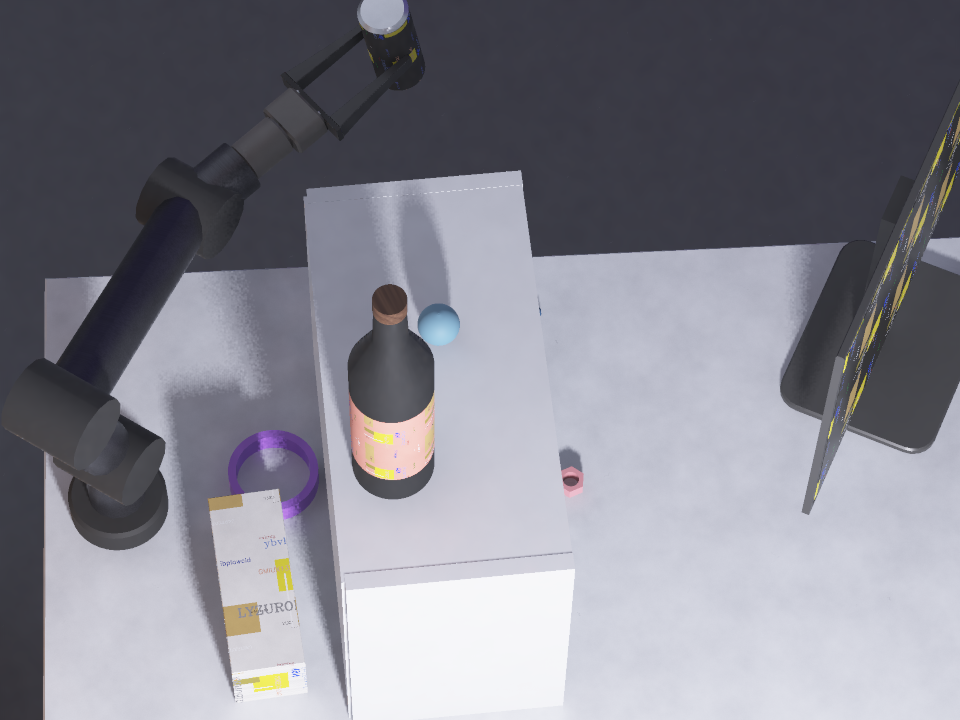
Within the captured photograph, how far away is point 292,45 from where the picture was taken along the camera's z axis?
4497 mm

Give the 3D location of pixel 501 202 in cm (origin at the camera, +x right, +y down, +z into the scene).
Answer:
(2.1, -15.2, 317.3)

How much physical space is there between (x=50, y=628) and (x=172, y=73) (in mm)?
1349

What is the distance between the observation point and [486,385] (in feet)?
10.093

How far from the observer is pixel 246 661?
3.200m

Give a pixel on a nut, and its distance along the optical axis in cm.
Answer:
[577, 477], 337.4 cm

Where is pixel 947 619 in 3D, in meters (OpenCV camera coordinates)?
(0.470, 0.261, 3.312)

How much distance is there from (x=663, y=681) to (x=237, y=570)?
0.437 meters

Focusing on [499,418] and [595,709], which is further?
[595,709]

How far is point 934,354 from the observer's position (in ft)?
11.312

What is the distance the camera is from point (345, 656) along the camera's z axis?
3.124m

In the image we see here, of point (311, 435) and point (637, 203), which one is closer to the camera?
point (311, 435)

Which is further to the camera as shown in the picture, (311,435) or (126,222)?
(126,222)

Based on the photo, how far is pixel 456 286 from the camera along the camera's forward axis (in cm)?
312.8

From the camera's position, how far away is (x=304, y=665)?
3.205m

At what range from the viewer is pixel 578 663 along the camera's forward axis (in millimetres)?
3284

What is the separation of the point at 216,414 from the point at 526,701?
457mm

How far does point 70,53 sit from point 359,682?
1577mm
